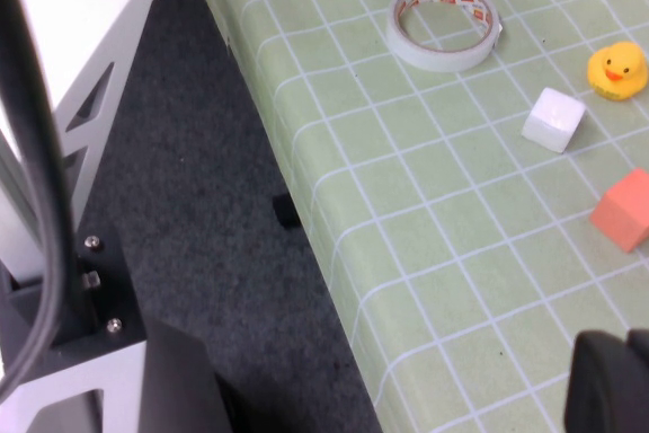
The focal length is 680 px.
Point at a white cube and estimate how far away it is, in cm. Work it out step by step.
Position in the image: (554, 118)
Opposite edges: (540, 145), (566, 95)
Span in the image = sqrt((566 - 540)^2 + (145 - 95)^2) = 56 px
Physical span: about 4.2 cm
Depth = focal length * physical span / span in the image = 680 * 4.2 / 56 = 51.0 cm
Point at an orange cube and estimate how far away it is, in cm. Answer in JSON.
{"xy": [633, 206], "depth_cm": 45.9}
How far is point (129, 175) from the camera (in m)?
1.30
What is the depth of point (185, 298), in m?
1.17
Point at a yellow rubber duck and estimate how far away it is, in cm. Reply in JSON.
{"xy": [619, 69], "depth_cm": 52.9}
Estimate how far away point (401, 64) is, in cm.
56.7
